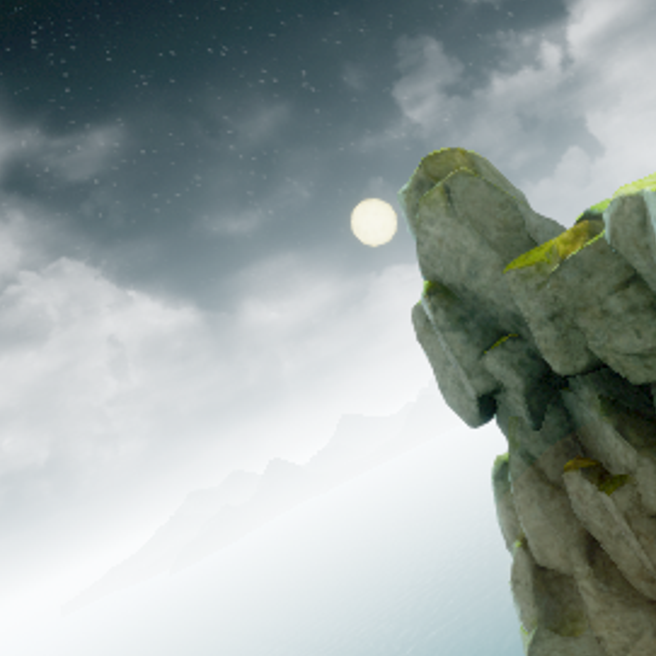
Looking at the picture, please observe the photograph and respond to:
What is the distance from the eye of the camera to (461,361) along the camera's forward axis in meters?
17.2

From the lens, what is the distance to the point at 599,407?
1485cm

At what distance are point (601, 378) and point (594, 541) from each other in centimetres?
411

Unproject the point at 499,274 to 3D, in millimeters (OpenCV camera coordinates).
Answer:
(3807, -1133, 16514)

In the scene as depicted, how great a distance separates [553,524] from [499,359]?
3959mm

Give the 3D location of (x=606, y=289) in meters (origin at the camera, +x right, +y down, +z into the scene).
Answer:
(4.75, -0.65, 12.58)

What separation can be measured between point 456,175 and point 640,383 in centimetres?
658

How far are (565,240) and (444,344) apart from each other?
426cm

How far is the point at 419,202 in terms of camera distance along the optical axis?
17728 mm

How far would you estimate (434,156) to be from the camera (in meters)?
18.7

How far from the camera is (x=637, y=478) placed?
46.9 feet

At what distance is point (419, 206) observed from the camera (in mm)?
17704

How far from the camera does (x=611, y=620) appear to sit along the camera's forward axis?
16044 mm

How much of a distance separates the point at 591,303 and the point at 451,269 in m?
4.91

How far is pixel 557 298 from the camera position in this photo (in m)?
13.2

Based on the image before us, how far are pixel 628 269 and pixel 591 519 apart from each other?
6.23 meters

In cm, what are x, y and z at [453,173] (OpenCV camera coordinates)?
(291, -341, 1730)

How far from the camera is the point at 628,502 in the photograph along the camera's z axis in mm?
14391
